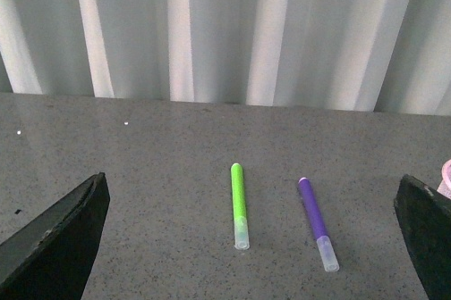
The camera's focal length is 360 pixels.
For the next grasp on the purple pen, shift left or shift right? right
wrist view, fingers at the purple pen, up or down? down
What's the z-distance of the purple pen from the camera, in millimetres? 416
